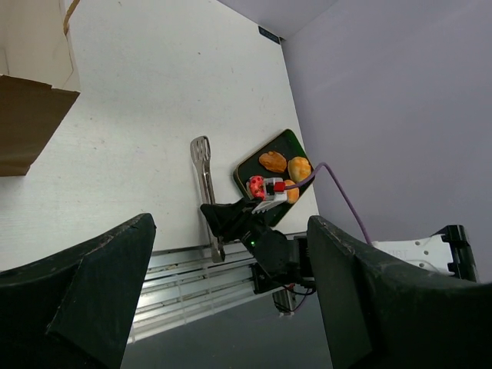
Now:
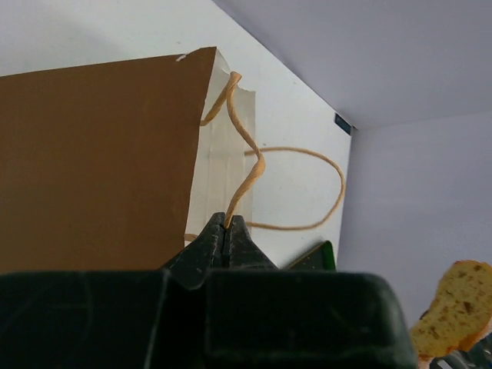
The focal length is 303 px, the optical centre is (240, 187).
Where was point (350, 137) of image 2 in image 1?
[280, 46]
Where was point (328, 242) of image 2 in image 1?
[288, 130]
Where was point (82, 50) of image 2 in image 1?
out of view
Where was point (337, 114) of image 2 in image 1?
[260, 27]
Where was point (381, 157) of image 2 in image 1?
[311, 50]
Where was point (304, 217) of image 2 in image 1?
[258, 112]
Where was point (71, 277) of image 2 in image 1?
on the gripper
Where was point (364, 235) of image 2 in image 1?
[319, 119]
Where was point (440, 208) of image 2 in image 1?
[369, 65]
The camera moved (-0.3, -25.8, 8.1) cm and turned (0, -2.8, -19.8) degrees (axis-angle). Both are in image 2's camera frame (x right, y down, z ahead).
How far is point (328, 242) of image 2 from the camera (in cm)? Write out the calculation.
Match in image 1: (288, 130)
Lens distortion: small
Without the rotation = (288, 130) rotated by (0, 2.8, 19.8) degrees = (320, 152)
Disparity in y = 152 - 242 = -90 px
Pixels from centre = 152 - 187 = -35 px
Depth = (focal length * move down - pixels from centre * move ahead) / disparity = (303 * (-25.8) - (-35) * 8.1) / (-90) = (-7817.4 - (-283.5)) / (-90) = -7533.9 / (-90) = 83.7 cm
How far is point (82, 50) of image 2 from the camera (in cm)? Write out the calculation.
Match in image 1: out of view, so can't triangulate
Estimated depth ~ 42.8 cm
